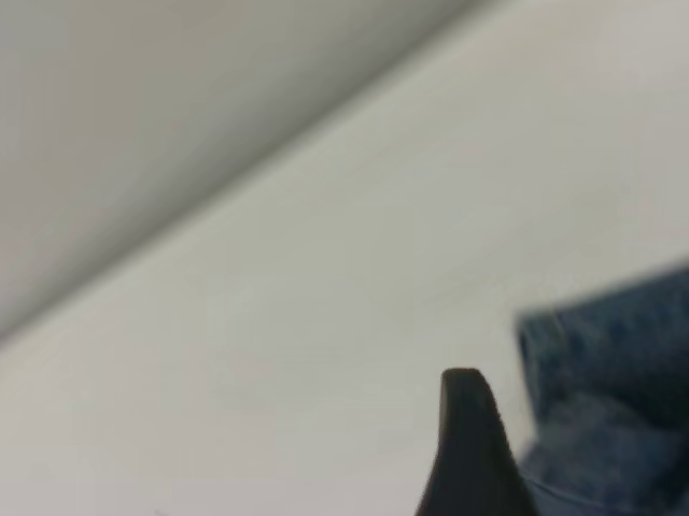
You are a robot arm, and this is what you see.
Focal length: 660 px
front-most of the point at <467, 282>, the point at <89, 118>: the point at <467, 282>
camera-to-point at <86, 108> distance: 48 cm
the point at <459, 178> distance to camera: 42 cm
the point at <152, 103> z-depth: 50 cm
